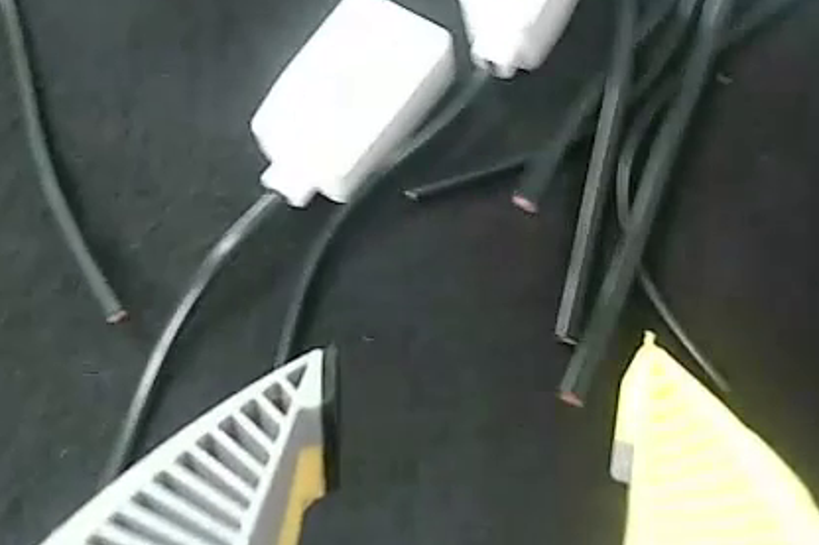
### gripper aperture needed for the white rectangular socket block at pixel column 369, row 75?
Around 1.2 in.

### So how far away from us is the white rectangular socket block at pixel column 369, row 75 in this picture?
Around 8.0 in.

### What size is the white rectangular socket block at pixel column 369, row 75 along its longest edge?
Around 2.0 in.

